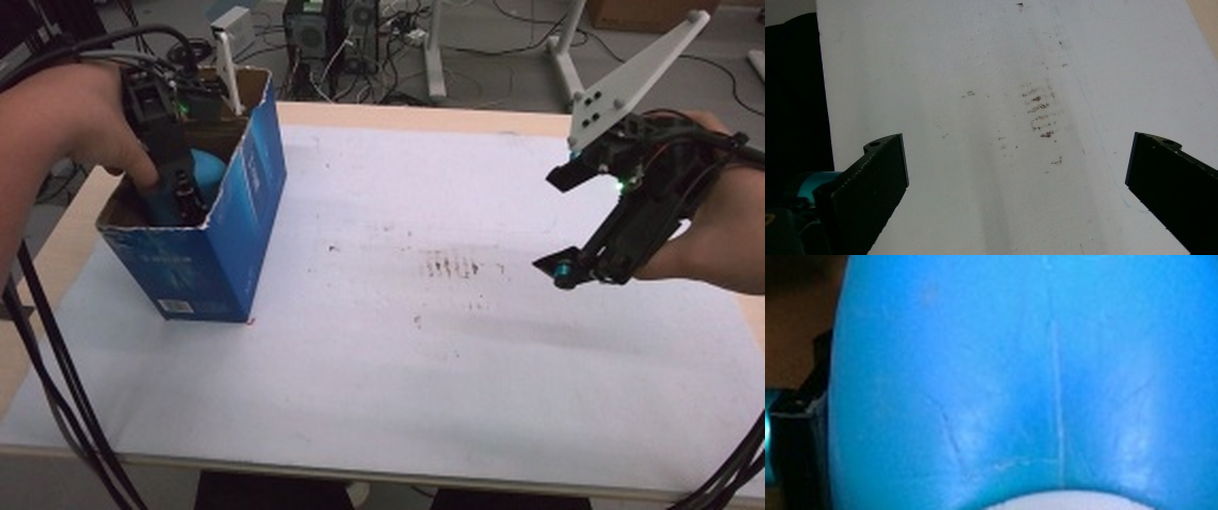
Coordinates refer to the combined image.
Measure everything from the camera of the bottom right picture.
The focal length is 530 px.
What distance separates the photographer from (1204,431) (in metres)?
0.075

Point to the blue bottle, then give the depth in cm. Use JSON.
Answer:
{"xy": [1036, 343], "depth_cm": 7.0}

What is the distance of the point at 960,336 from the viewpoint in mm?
72

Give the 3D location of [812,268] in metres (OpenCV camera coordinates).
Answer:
(-0.072, -0.046, 0.209)

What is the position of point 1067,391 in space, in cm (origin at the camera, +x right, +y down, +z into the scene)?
(1.0, 0.1, 7.1)

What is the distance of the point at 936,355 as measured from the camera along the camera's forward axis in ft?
0.237

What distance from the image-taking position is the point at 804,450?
8.2 centimetres

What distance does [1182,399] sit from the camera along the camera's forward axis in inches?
2.90

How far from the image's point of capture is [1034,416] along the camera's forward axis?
7.0 cm

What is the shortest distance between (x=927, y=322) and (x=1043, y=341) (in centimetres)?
1.6

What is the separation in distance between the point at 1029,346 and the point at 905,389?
0.018m

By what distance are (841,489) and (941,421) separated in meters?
0.019

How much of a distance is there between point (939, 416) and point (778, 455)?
0.029m

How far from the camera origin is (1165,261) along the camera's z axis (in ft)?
0.249

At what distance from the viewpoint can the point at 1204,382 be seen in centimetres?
7.5
